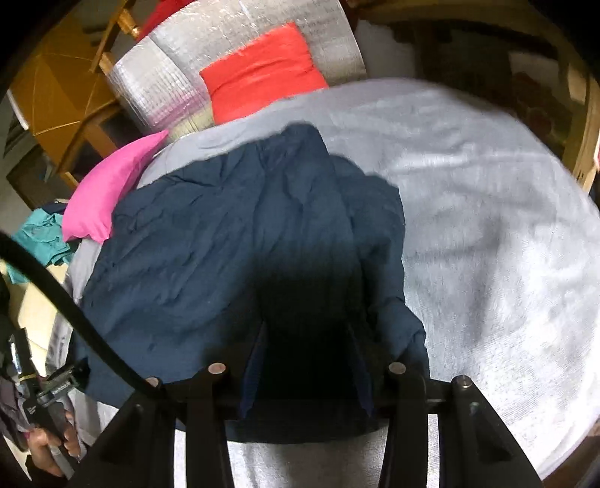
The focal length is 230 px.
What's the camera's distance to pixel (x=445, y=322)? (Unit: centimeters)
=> Its depth is about 12.2 centimeters.
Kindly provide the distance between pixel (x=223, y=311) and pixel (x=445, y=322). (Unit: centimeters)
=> That's roughly 14.1 centimeters.
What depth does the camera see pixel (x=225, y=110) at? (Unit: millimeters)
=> It's about 612 millimeters away.
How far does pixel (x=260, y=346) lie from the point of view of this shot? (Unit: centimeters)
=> Maybe 9.9 centimeters.
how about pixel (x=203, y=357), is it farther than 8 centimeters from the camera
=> yes
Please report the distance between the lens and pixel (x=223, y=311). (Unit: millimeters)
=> About 138 millimeters.
